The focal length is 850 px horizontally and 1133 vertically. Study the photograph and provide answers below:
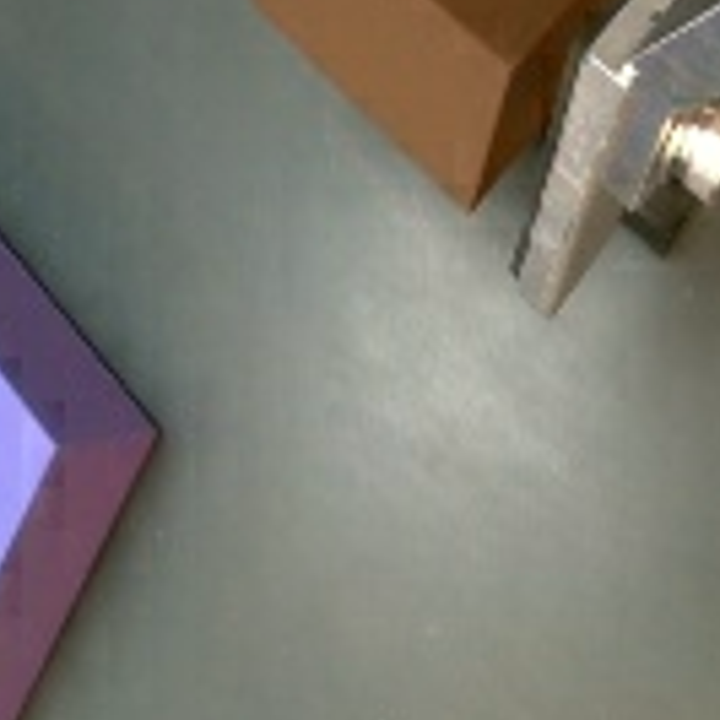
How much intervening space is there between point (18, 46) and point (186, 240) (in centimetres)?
8.7

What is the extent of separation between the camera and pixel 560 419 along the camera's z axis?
0.753 feet

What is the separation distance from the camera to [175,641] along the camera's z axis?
0.867 ft

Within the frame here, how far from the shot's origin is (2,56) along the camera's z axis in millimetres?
286

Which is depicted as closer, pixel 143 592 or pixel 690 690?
pixel 690 690

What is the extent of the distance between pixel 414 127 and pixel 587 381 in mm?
90

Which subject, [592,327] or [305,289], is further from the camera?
[305,289]

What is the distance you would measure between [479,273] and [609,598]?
0.071 meters

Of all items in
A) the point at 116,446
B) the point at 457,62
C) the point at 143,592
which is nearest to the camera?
the point at 457,62

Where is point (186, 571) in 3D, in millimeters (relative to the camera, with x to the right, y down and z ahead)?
(-53, 48, 263)

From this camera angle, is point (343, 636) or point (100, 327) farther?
point (100, 327)

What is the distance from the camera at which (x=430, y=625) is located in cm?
24.0

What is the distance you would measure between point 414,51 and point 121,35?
154mm

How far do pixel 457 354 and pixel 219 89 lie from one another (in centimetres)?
9.7

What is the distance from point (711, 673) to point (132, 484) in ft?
0.539

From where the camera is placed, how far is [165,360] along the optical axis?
26.6cm

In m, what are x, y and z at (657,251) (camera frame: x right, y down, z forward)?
(0.075, -0.021, 0.218)

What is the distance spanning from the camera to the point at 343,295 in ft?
0.813

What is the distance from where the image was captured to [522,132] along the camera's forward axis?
0.542ft

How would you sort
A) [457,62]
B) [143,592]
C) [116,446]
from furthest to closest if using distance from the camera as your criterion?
1. [143,592]
2. [116,446]
3. [457,62]

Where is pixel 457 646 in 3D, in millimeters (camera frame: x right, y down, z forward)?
(26, 57, 238)

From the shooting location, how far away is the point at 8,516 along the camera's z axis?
21.9 cm

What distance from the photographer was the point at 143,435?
255mm
